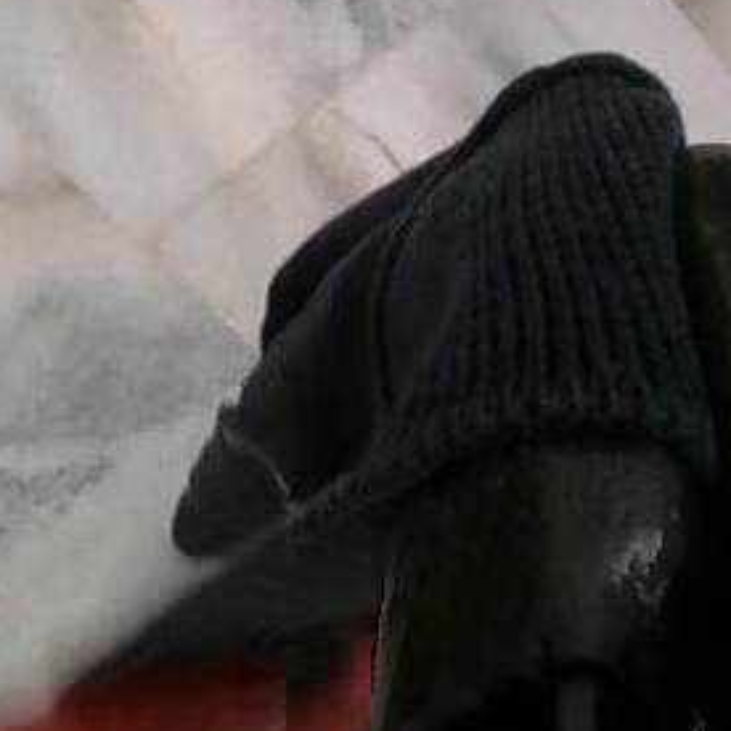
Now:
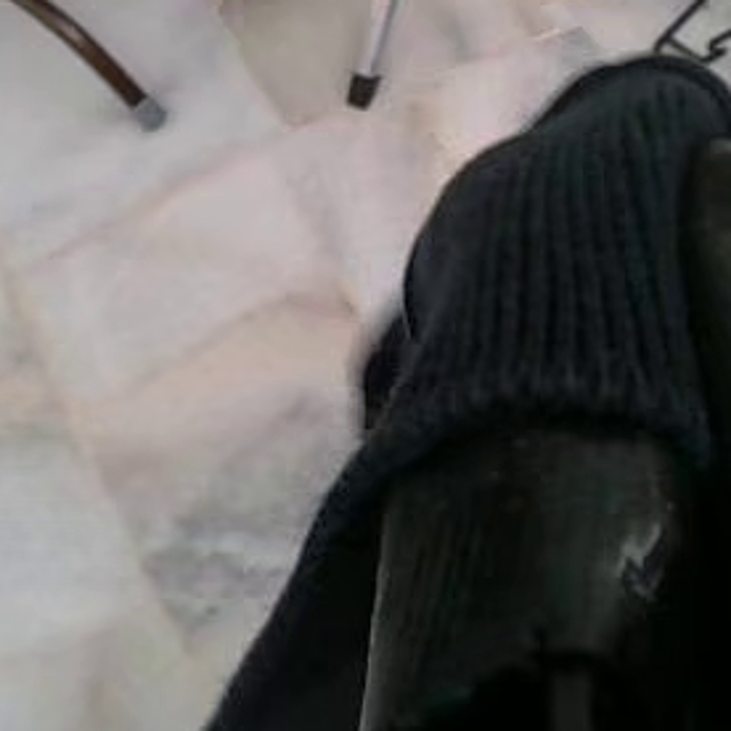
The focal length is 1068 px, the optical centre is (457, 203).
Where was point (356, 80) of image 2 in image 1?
out of view
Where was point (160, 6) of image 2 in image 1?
out of view
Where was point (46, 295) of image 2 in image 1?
out of view
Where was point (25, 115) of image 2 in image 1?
out of view
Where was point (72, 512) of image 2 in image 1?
out of view
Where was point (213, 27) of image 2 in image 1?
out of view
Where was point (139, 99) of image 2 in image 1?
out of view
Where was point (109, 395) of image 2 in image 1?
out of view
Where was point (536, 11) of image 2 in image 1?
out of view
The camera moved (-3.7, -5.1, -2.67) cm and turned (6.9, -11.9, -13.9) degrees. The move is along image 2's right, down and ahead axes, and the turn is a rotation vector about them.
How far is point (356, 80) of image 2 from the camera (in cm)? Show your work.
In image 1: out of view, so can't triangulate
Depth ≈ 101.5 cm
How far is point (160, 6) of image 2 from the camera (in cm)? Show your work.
In image 1: out of view, so can't triangulate
Depth ≈ 106.6 cm
